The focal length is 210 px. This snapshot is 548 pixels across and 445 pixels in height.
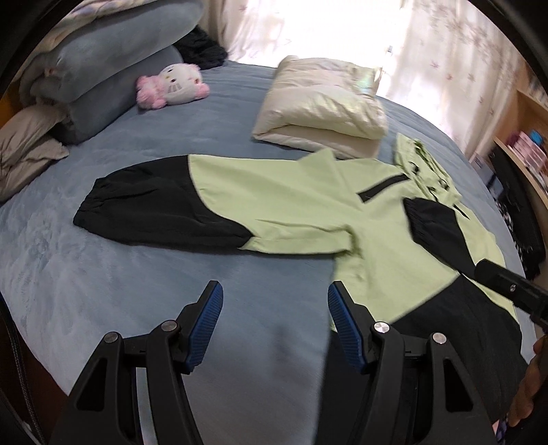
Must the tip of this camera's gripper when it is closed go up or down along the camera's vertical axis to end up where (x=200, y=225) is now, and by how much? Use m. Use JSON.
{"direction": "up", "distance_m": 0.042}

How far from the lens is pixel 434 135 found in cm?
74.7

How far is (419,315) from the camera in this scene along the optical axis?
21.0 centimetres

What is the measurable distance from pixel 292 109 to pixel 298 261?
0.928ft

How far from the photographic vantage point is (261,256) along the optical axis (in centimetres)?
24.5

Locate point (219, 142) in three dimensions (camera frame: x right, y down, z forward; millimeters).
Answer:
(-108, -180, 390)

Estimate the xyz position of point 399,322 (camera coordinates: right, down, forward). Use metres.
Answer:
(0.150, 0.108, 0.203)

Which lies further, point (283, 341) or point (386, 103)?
point (386, 103)

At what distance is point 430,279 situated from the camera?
9.87 inches

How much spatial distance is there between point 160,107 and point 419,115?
4.355ft

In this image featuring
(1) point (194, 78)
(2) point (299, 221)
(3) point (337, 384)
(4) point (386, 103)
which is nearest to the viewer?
(3) point (337, 384)

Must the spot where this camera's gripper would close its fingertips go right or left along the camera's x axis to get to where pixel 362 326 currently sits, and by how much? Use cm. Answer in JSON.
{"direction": "right", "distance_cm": 3.7}

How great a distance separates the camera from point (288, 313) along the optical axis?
0.207 metres

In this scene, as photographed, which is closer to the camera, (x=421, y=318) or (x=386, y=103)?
(x=421, y=318)

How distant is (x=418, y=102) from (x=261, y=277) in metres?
1.415

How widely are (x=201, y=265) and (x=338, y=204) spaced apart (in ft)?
0.681

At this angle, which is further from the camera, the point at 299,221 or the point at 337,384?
the point at 299,221

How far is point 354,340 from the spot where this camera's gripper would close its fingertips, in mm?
67

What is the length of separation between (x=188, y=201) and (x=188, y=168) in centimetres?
7.7

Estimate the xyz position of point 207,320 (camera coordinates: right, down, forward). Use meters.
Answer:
(-0.031, 0.041, 0.089)

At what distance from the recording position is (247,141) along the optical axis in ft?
1.331

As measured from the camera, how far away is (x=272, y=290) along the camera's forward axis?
0.726 ft

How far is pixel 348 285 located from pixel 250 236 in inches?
4.94

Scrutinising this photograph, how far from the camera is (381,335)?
0.222 feet

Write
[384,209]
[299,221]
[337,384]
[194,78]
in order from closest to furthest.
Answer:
[337,384]
[299,221]
[384,209]
[194,78]

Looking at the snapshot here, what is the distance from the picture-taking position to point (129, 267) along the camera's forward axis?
7.91 inches

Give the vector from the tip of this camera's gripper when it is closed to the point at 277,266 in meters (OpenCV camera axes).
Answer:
(0.005, 0.005, 0.109)
